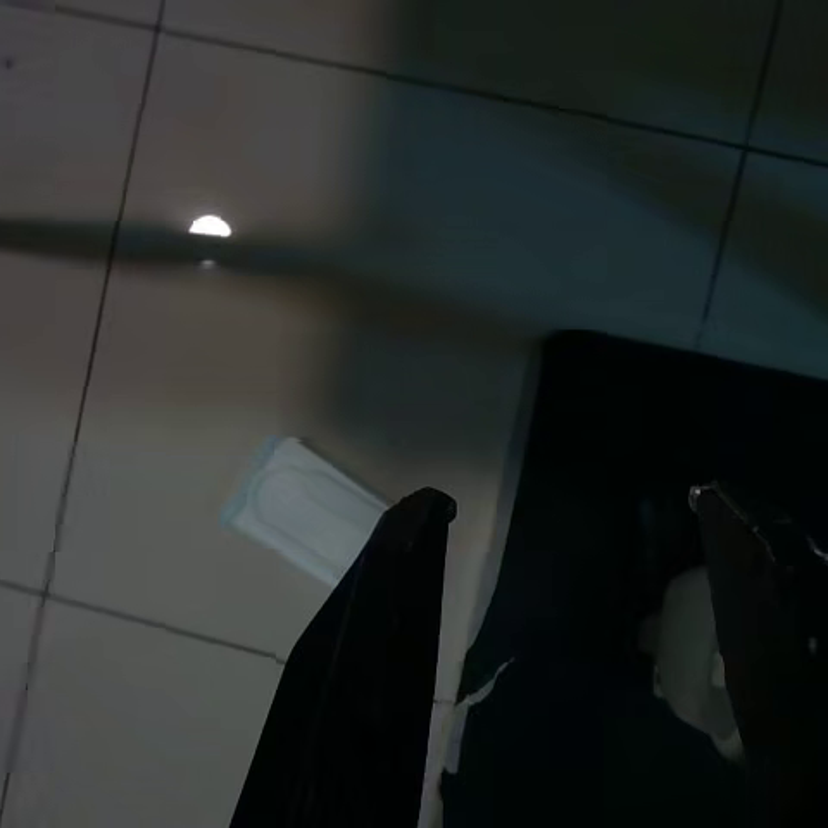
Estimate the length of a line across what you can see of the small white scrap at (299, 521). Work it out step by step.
Actual size ≈ 10.2 cm
Opposite edges: (279, 553), (333, 467)
Size in pixels = √((333 − 279)² + (553 − 467)²) = 102 px
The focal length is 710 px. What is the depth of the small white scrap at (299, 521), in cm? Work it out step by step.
Depth = focal length × actual size / size in pixels = 710 × 10.2 / 102 = 71.0 cm
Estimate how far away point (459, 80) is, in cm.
67.5
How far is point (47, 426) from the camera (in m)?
0.70
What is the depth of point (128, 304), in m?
0.69
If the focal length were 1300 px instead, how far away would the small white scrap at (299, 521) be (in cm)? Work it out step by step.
Depth = focal length × actual size / size in pixels = 1300 × 10.2 / 102 = 130.0 cm
